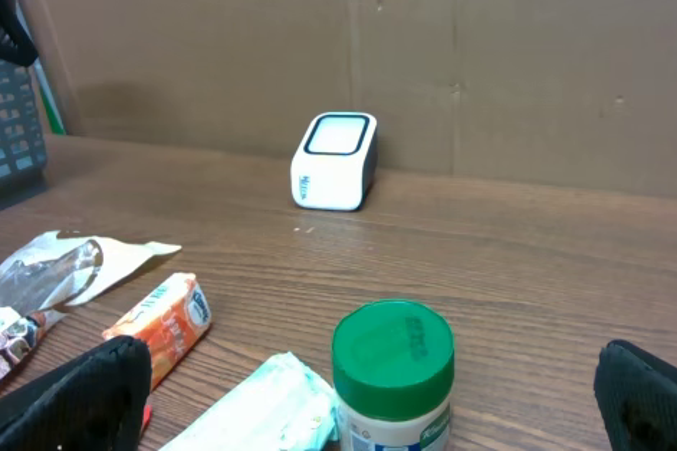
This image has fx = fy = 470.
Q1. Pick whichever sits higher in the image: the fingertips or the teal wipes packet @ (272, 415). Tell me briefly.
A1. In the image, the fingertips appear higher than the teal wipes packet @ (272, 415).

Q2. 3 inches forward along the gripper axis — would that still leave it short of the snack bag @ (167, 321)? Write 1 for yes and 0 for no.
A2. 1

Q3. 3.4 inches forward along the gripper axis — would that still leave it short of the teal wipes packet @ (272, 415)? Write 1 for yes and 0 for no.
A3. 1

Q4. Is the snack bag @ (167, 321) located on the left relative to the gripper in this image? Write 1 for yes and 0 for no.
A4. 1

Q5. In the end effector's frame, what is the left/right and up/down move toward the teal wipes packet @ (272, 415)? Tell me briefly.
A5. Shift 6.0 centimeters to the left and 15.8 centimeters down.

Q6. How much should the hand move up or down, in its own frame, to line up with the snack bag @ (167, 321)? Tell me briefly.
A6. You'd move 15.2 centimeters down.

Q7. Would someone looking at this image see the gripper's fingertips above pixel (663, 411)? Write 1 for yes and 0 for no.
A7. 1.

